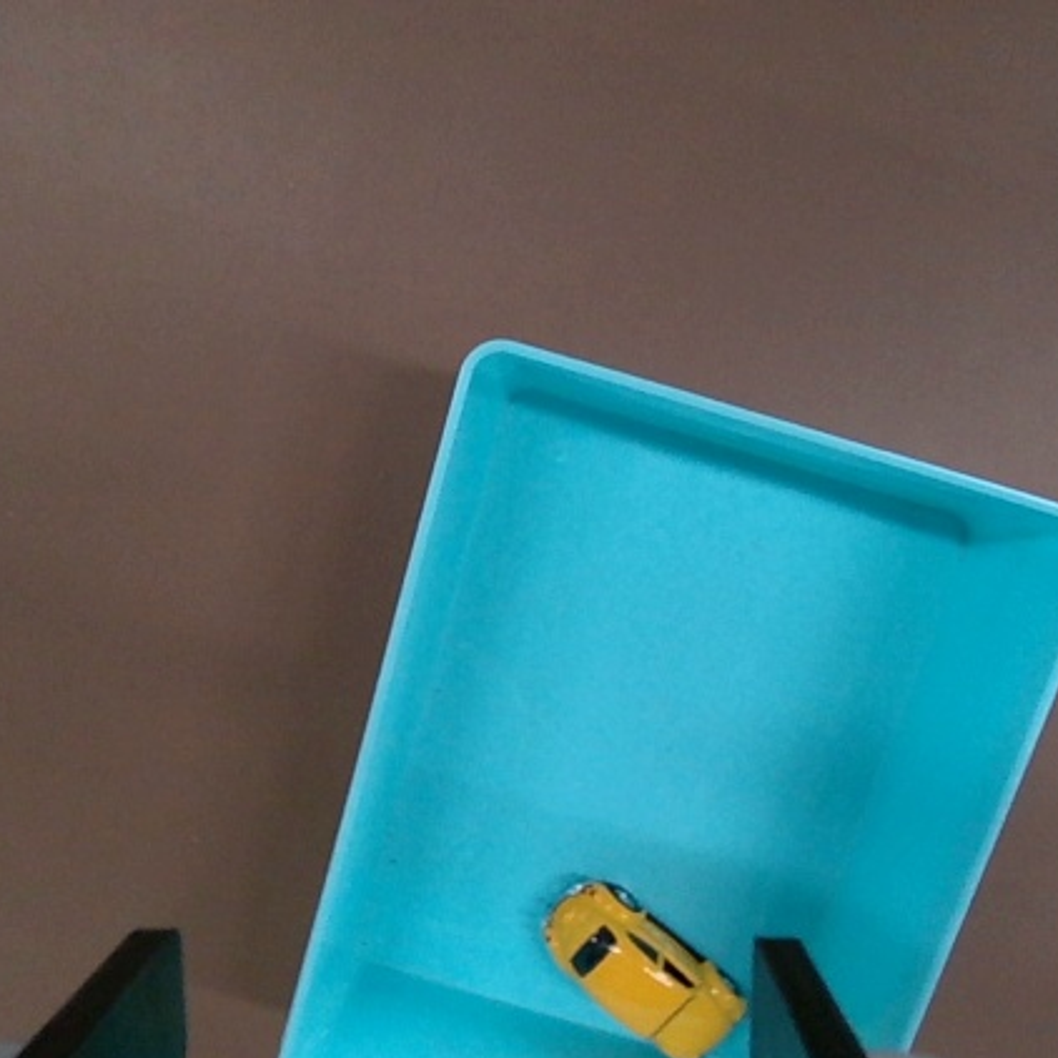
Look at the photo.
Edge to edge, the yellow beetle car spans 5 centimeters.
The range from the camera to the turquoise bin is 46 centimeters.
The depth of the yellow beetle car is 45 centimeters.
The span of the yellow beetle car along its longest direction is 10 centimeters.
